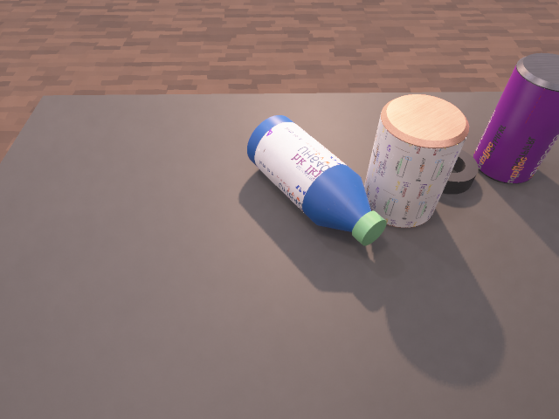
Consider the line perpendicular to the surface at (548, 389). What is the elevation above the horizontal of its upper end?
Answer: 90°
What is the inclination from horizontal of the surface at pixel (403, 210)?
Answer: 90°
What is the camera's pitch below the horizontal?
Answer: 48°
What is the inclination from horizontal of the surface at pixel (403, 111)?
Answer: 0°
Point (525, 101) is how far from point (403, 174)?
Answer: 5.7 inches
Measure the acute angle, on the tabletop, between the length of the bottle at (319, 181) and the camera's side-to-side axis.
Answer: 54°
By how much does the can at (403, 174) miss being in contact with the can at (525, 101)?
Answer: 2.9 inches
